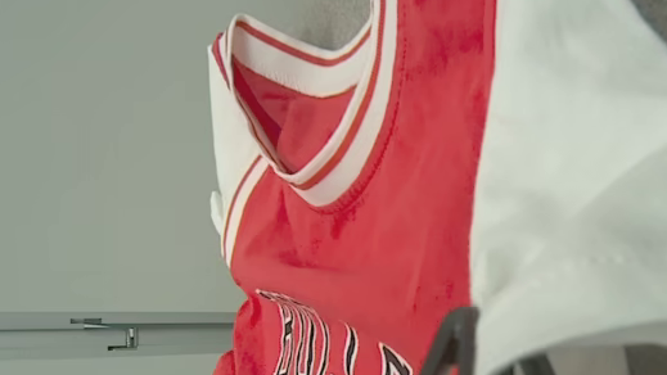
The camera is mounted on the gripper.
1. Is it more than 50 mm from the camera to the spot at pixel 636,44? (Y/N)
Y
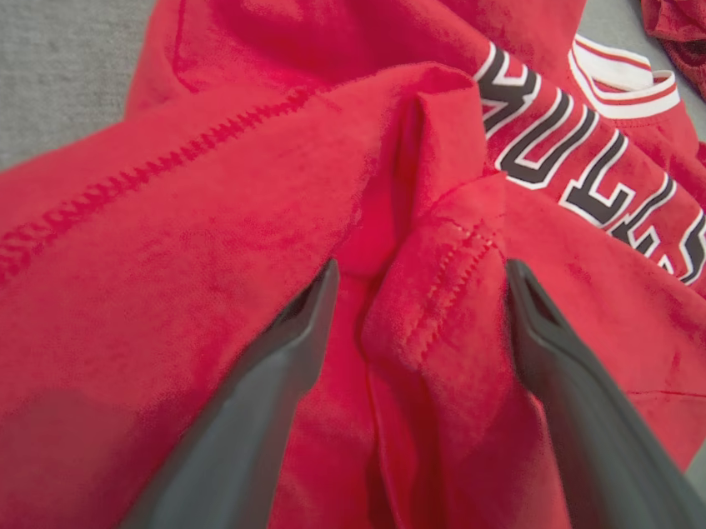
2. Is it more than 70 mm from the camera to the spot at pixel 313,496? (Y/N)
Y
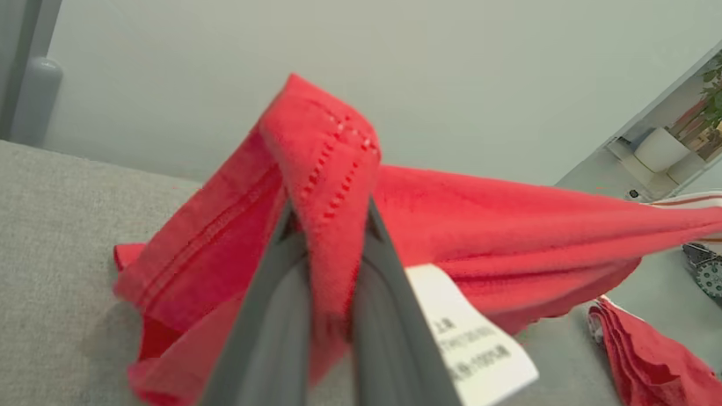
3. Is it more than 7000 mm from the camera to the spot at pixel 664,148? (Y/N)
N
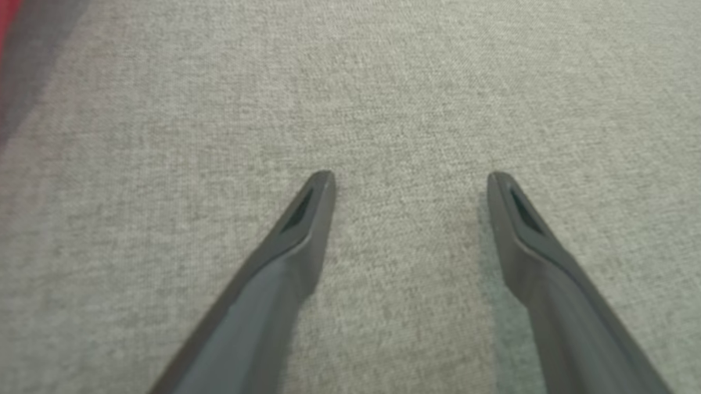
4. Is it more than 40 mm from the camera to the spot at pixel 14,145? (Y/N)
Y
